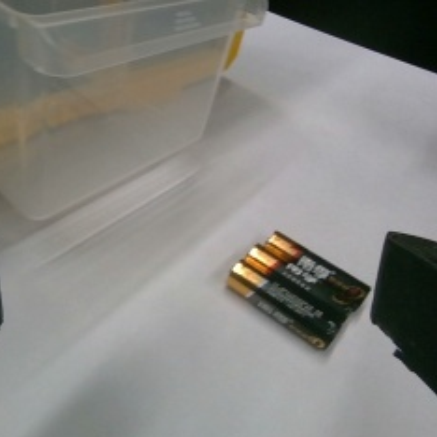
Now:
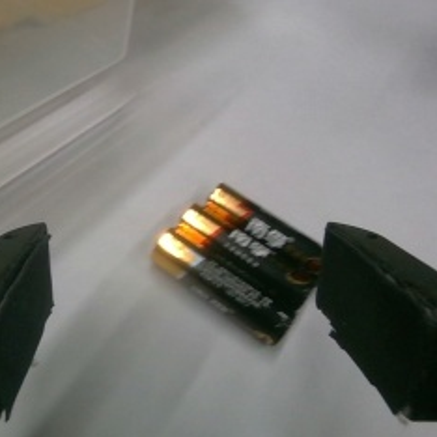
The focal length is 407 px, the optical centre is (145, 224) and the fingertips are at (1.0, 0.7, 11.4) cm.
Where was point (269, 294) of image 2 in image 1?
[320, 308]
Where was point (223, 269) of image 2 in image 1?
[284, 289]
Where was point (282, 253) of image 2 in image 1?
[327, 282]
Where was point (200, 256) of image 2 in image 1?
[265, 279]
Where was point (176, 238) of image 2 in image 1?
[246, 266]
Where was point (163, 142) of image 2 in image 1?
[227, 201]
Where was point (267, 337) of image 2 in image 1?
[320, 341]
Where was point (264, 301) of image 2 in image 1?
[317, 313]
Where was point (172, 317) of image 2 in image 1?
[243, 325]
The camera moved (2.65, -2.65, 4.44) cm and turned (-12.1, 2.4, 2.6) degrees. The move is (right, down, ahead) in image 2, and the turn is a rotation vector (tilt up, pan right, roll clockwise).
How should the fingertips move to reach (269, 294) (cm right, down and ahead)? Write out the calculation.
In image 1: (320, 308)
Lens distortion: small
With the camera's turn undone = (320, 308) rotated by (12.1, -2.4, -2.6) degrees = (299, 213)
Disparity in y = 213 - 294 = -81 px
Pixels from centre = 213 - 224 = -11 px
Depth = (focal length * move down - pixels from centre * move ahead) / disparity = (407 * (-2.65) - (-11) * 4.44) / (-81) = (-1078.55 - (-48.84)) / (-81) = -1029.71 / (-81) = 12.7 cm
Right of the camera = (x - centre x) * depth / focal length = (269 - 145) * 12.7 / 407 = 3.9 cm
Down from the camera = (y - centre y) * depth / focal length = (294 - 224) * 12.7 / 407 = 2.2 cm
Offset = (right, down, depth) - fingertips = (3.9, 2.2, 12.7) - (1.0, 0.7, 11.4) = (2.9, 1.5, 1.3) cm
Between the fingers? maybe
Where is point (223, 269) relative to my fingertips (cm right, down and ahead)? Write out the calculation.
In image 1: (284, 289)
Lens distortion: small
With the camera's turn undone = (284, 289) rotated by (12.1, -2.4, -2.6) degrees = (265, 196)
Disparity in y = 196 - 269 = -73 px
Pixels from centre = 196 - 224 = -28 px
Depth = (focal length * move down - pixels from centre * move ahead) / disparity = (407 * (-2.65) - (-28) * 4.44) / (-73) = (-1078.55 - (-124.32)) / (-73) = -954.23 / (-73) = 13.1 cm
Right of the camera = (x - centre x) * depth / focal length = (223 - 145) * 13.1 / 407 = 2.5 cm
Down from the camera = (y - centre y) * depth / focal length = (269 - 224) * 13.1 / 407 = 1.4 cm
Offset = (right, down, depth) - fingertips = (2.5, 1.4, 13.1) - (1.0, 0.7, 11.4) = (1.5, 0.7, 1.7) cm
Between the fingers? maybe
